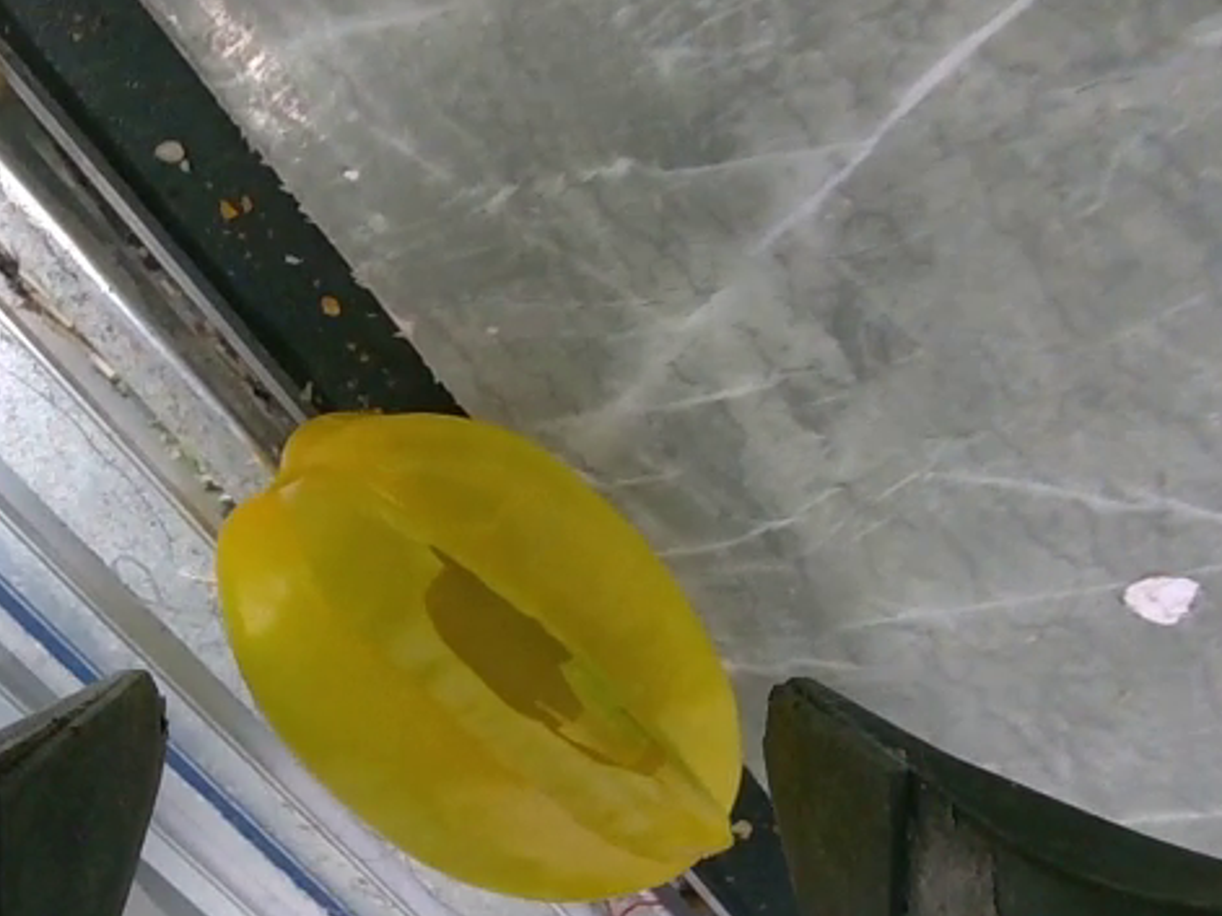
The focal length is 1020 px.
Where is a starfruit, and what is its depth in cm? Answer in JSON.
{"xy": [473, 652], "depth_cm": 13.6}
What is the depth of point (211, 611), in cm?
18.3
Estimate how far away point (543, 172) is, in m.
0.14
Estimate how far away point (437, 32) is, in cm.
13.1
